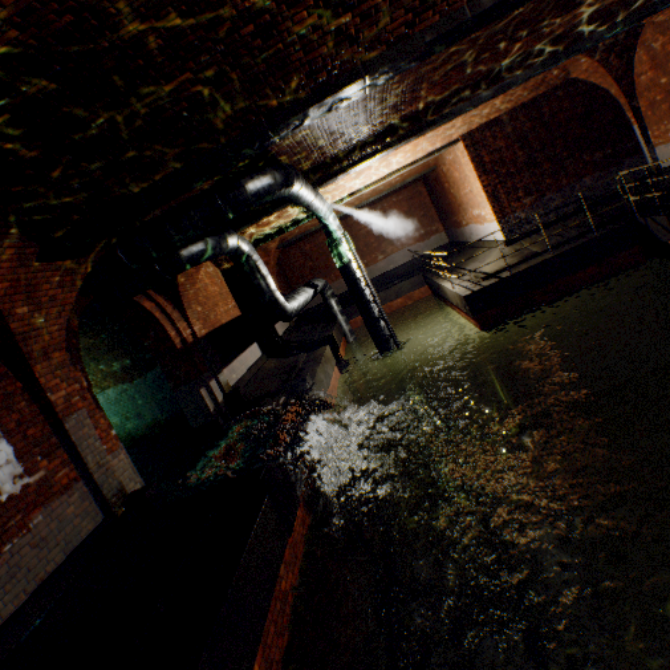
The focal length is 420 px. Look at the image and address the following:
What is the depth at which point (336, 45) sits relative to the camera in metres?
4.20

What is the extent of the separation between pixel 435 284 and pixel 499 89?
9582 mm

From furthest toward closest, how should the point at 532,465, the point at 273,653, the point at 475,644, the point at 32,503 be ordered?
the point at 532,465 → the point at 475,644 → the point at 32,503 → the point at 273,653

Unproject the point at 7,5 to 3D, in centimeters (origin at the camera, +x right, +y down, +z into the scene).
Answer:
(-192, -193, 232)

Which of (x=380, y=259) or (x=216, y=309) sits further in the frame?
(x=380, y=259)

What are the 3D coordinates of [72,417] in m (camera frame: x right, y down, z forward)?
(-3.83, 1.18, 6.12)

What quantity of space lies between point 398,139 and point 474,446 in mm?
10117

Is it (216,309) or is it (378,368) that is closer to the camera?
(216,309)

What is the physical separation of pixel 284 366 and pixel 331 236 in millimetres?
4808

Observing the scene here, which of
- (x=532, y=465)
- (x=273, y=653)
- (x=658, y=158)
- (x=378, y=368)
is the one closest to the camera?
(x=273, y=653)

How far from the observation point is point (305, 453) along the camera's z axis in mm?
9195

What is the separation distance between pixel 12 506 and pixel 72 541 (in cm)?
96

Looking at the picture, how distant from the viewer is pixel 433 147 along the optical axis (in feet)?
45.2

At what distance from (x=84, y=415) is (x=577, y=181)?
15165 millimetres

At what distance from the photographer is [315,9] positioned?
364cm

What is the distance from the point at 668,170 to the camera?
13017mm

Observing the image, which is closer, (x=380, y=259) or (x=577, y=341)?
(x=577, y=341)

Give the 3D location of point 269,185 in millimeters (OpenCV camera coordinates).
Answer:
(-1108, -2555, 7028)

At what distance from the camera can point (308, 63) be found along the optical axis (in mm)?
4263

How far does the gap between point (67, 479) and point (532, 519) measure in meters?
10.2

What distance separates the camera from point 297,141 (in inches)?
290

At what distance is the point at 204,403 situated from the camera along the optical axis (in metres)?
10.4

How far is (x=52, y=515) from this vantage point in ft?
18.0
